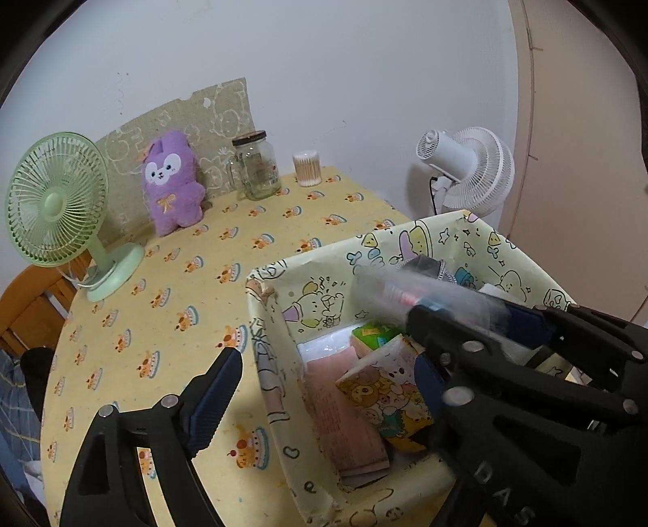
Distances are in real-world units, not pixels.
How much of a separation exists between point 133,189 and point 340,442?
2.152 feet

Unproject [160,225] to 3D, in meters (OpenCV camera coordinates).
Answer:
(-0.354, -0.123, 0.433)

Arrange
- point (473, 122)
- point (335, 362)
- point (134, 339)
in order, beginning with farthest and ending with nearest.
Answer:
point (473, 122)
point (134, 339)
point (335, 362)

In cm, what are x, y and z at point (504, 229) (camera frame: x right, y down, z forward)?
(89.1, -27.0, 100.7)

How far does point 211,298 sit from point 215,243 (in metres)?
0.136

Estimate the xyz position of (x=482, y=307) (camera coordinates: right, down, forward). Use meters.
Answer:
(0.081, 0.013, 0.111)

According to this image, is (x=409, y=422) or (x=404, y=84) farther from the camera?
(x=404, y=84)

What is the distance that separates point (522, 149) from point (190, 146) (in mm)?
1207

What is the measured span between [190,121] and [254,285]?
51.9 centimetres

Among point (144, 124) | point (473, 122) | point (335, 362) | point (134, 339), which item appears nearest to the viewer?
point (335, 362)

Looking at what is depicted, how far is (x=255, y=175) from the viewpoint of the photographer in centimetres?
45.9

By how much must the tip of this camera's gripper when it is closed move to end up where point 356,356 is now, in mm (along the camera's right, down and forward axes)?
(22, 18, 46)

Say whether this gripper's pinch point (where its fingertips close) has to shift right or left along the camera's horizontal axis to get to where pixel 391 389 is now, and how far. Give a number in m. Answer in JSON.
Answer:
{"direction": "right", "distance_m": 0.036}

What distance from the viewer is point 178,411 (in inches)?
2.44

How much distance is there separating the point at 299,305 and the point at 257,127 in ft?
1.662

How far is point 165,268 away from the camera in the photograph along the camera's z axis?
14.20 inches

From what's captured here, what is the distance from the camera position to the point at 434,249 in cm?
19.8

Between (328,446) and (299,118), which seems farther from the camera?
(299,118)

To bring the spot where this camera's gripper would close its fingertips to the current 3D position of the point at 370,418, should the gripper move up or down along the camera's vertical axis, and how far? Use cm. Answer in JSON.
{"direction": "down", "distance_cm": 5.0}

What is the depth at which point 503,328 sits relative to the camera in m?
0.102

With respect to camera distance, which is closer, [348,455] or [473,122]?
[348,455]

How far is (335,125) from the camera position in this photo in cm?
54.9

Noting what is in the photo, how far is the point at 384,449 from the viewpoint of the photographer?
0.451 ft

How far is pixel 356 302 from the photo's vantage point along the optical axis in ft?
0.653

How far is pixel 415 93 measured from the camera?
0.542 m

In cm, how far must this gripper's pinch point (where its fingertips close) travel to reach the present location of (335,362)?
5.1

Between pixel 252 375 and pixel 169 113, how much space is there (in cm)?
56.6
